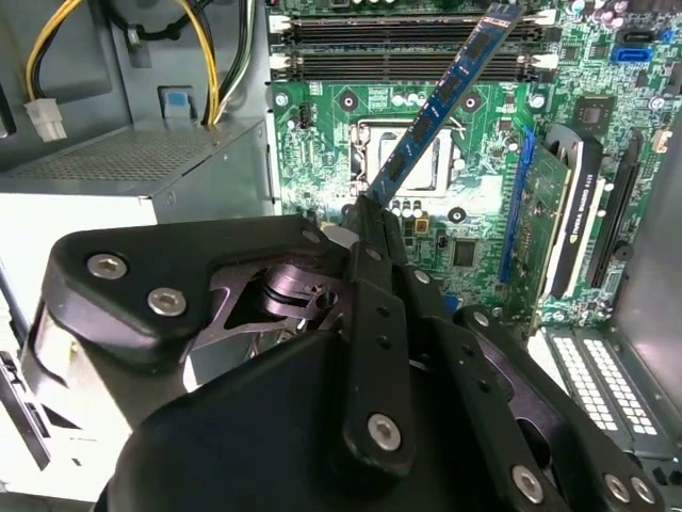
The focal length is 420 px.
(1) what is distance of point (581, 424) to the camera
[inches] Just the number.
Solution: 3.6
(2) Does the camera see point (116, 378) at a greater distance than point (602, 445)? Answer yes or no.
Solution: no
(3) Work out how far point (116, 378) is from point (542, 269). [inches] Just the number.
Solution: 8.4
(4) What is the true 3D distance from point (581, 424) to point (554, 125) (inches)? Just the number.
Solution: 7.3
